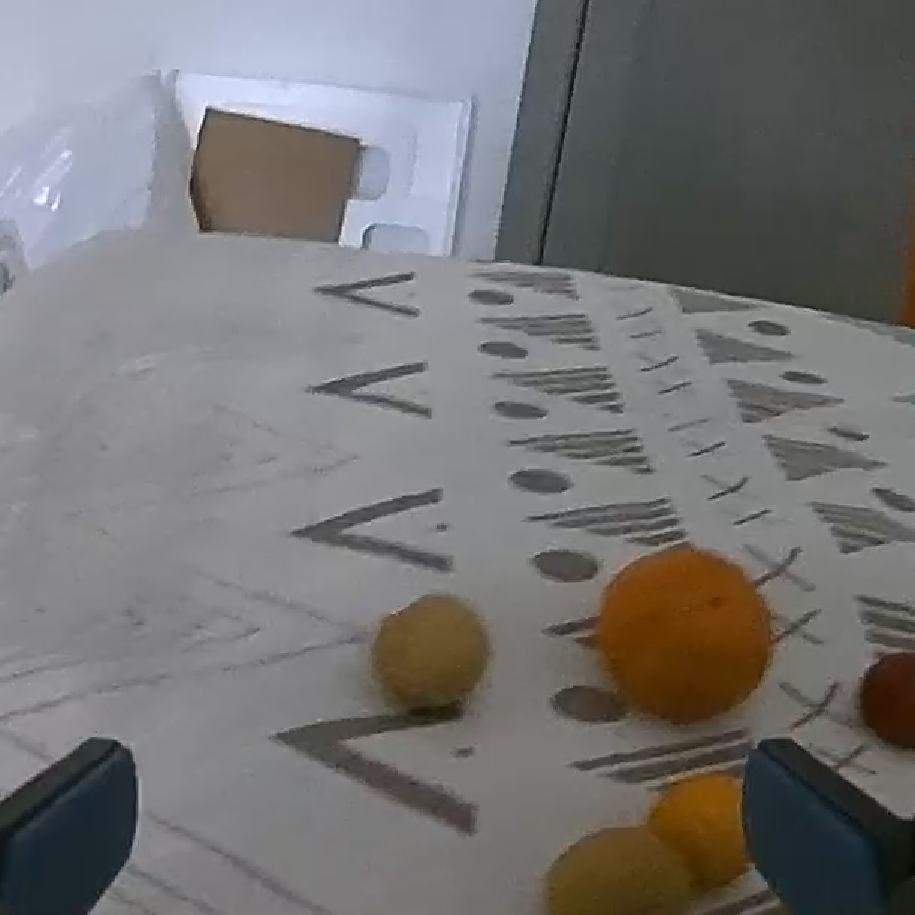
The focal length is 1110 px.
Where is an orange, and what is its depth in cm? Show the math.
Pixel: (684, 624)
Endpoints: (647, 558), (724, 712)
Size in pixels = sqrt((724 - 647)^2 + (712 - 558)^2) = 172 px
True size: about 4.1 cm
Distance from the camera = focal length * true size / size in pixels = 1110 * 4.1 / 172 = 26.5 cm
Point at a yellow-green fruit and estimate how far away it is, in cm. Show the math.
Pixel: (435, 643)
Endpoints: (381, 684), (485, 627)
Size in pixels = sqrt((485 - 381)^2 + (684 - 627)^2) = 119 px
True size: about 2.7 cm
Distance from the camera = focal length * true size / size in pixels = 1110 * 2.7 / 119 = 25.2 cm
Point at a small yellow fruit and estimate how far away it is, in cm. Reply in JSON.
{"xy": [692, 812], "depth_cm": 21.4}
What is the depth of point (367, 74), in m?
1.583
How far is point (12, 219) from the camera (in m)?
1.503
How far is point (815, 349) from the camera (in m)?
0.465
